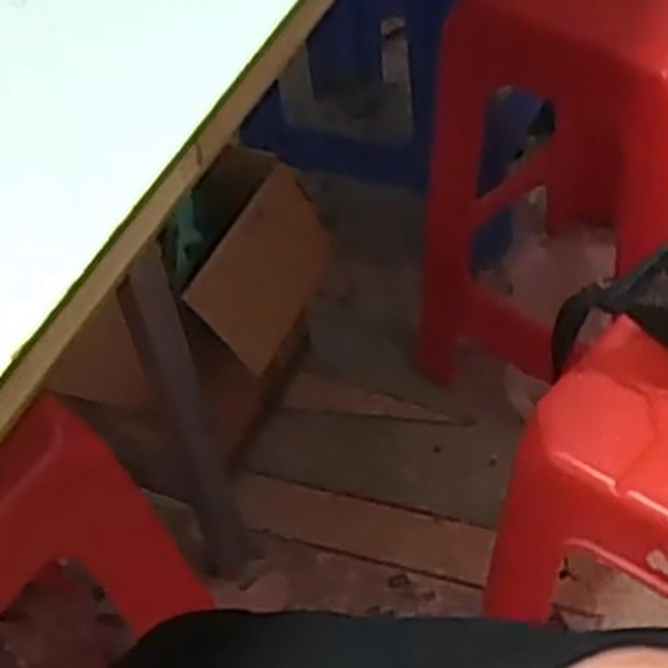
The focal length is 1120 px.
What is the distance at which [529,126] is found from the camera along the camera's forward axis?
125.6 cm

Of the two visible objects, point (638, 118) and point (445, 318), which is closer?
point (638, 118)

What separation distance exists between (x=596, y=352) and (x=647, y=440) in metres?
0.08

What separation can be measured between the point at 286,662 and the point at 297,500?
739 mm

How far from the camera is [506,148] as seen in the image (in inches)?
49.85

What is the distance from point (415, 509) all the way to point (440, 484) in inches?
1.66

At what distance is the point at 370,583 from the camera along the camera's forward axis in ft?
3.75

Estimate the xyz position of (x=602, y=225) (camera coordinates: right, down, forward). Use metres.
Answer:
(0.349, -0.140, 1.455)

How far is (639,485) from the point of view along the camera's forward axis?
2.162 feet

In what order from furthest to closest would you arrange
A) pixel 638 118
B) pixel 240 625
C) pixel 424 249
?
1. pixel 424 249
2. pixel 638 118
3. pixel 240 625

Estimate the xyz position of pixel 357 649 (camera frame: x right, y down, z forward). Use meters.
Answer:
(0.009, 0.133, 0.463)

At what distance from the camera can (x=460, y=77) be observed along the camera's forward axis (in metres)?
1.09

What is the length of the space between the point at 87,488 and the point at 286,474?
52.3 centimetres

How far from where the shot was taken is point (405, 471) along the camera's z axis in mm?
1224

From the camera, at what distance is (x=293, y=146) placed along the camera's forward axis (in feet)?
4.49

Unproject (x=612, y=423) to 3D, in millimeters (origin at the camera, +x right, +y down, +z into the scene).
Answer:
(177, 56, 698)

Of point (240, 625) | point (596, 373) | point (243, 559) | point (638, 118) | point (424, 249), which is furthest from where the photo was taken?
point (424, 249)

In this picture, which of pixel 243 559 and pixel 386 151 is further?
pixel 386 151

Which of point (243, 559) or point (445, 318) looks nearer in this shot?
point (243, 559)

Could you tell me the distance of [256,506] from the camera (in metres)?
1.20

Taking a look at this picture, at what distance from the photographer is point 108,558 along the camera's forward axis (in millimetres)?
746

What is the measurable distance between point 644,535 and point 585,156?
1.674ft
